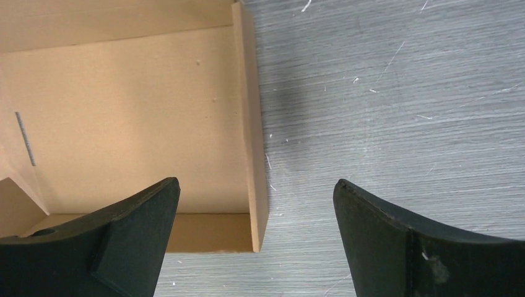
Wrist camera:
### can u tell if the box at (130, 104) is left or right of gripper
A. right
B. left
B

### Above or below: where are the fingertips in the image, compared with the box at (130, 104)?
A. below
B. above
A

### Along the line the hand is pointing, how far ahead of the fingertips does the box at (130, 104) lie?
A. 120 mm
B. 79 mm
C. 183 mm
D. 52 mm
A

